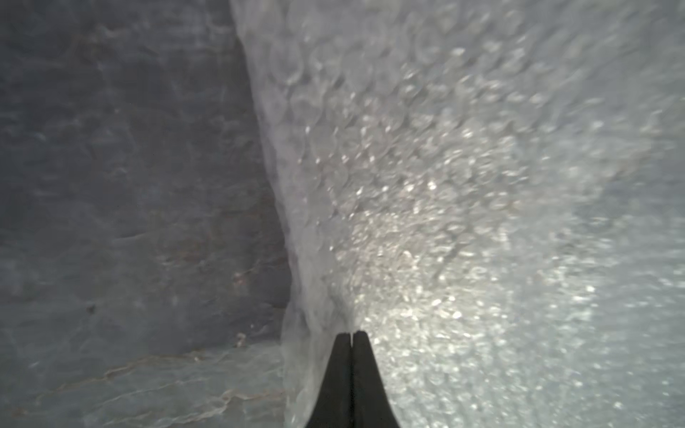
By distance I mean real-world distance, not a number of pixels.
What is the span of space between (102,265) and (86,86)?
2.12 inches

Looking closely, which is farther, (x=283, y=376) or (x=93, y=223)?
(x=283, y=376)

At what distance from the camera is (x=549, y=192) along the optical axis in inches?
3.67

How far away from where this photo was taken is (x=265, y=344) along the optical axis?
0.10 metres

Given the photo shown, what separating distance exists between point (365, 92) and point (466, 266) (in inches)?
3.01

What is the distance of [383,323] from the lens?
4.20 inches

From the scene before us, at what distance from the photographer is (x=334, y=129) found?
0.08 metres

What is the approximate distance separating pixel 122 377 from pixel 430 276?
0.13 metres

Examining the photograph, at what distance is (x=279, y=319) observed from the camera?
10.0 centimetres

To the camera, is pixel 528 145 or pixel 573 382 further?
pixel 573 382

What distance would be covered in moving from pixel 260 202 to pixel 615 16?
13.2cm

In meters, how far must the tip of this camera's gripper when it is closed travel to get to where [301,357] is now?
0.03

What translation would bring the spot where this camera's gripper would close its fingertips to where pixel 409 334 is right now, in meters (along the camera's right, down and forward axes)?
(0.029, 0.002, 0.014)

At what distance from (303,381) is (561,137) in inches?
5.53

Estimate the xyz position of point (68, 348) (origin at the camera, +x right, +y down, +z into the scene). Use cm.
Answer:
(-10.2, 4.7, 8.8)

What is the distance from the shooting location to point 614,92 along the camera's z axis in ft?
0.28

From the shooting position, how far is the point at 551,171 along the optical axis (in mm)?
91

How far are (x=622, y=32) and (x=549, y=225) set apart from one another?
6.5cm

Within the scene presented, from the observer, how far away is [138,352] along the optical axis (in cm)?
9.3

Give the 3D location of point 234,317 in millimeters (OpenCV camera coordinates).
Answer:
(-44, 40, 96)

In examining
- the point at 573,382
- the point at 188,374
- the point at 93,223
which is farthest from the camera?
the point at 573,382

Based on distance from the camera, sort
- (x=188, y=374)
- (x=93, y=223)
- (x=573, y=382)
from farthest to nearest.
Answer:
(x=573, y=382) > (x=188, y=374) > (x=93, y=223)

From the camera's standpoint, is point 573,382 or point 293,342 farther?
point 573,382

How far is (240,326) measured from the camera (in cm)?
9.8

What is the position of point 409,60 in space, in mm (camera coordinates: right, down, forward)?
(20, -44, 75)

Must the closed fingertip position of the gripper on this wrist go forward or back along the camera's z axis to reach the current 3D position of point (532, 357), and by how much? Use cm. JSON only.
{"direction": "forward", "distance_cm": 2.4}

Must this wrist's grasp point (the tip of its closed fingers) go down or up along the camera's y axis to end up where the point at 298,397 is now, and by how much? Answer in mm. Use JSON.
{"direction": "down", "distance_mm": 31}
